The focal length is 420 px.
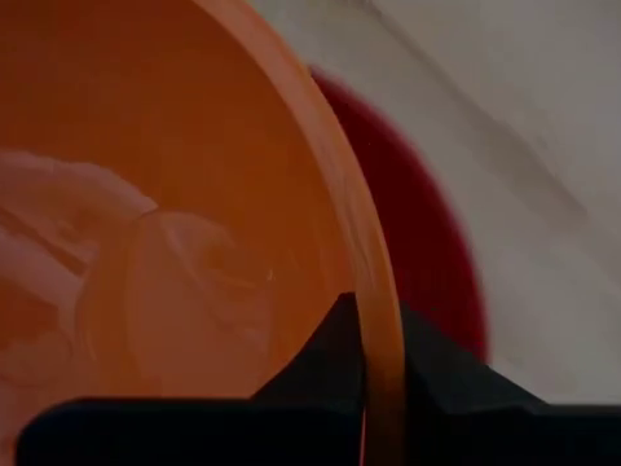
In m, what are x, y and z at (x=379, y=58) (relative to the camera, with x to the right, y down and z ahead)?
(0.046, -0.116, 0.279)

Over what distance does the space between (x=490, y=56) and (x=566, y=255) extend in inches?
5.14

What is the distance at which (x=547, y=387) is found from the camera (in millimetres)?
236

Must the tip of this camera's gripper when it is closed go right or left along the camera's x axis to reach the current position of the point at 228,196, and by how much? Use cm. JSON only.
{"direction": "left", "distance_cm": 4.0}

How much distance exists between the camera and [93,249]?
0.143 m

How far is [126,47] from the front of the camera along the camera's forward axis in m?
0.124

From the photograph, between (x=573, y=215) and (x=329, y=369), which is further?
(x=573, y=215)

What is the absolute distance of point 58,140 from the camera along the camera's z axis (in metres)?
0.142

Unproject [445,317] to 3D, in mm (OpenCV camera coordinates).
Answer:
(53, 33, 163)

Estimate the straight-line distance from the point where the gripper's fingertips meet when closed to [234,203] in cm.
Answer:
5.2

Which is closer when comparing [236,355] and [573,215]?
[236,355]

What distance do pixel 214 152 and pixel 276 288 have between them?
0.045 meters

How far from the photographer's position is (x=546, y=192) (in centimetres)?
24.3

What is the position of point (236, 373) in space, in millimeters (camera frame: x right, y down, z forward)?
(-23, 44, 132)

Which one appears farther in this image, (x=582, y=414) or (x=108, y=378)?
(x=108, y=378)

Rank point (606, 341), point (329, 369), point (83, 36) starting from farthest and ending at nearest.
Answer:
point (606, 341)
point (83, 36)
point (329, 369)

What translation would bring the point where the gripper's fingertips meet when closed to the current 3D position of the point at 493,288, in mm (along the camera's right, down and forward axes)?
(96, 14, 140)

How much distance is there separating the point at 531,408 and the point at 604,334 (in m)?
0.242

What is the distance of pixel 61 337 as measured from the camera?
142 mm

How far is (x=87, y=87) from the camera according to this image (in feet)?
0.438

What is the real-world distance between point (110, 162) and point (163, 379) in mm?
73

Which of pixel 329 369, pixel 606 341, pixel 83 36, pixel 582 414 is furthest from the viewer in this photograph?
pixel 606 341

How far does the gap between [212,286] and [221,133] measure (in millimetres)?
47

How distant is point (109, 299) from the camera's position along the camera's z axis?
0.141 meters

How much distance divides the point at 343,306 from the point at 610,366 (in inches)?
8.62

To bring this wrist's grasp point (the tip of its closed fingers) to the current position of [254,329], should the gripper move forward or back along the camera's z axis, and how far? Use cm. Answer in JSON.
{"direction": "forward", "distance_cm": 2.2}

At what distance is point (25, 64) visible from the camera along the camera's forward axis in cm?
13.5
